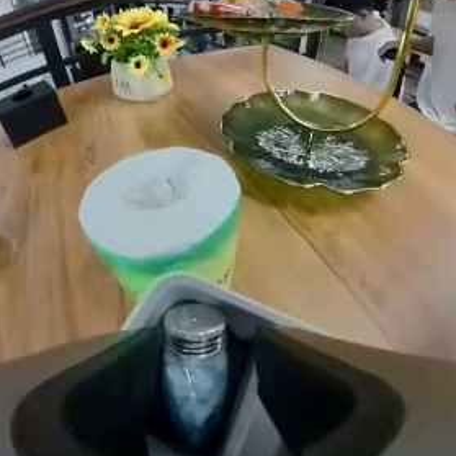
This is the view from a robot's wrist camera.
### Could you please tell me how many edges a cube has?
Twelve

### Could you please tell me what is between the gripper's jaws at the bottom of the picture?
A glass shaker with a metal lid

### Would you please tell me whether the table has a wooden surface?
Yes, it does.

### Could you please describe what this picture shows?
A gripper is positioned around a small glass shaker in a grey container on a wooden table, with a green and white roll, a green tiered stand, a pot of yellow flowers and a black box nearby.

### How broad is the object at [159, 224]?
9.3 centimeters

